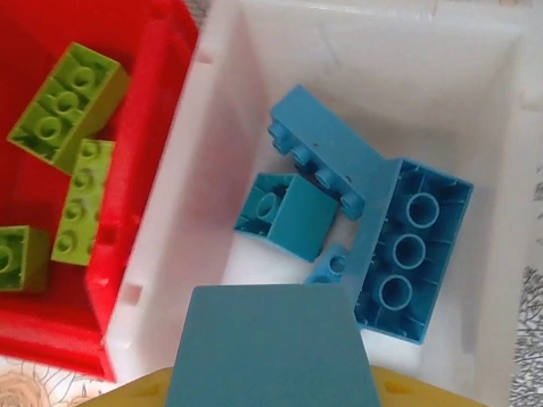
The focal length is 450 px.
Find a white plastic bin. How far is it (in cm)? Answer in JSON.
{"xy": [377, 11], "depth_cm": 15.7}
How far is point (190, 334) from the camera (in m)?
0.078
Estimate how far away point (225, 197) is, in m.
0.205
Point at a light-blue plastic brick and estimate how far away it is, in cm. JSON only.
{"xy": [265, 365], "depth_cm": 7.1}
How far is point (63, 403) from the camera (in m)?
0.219
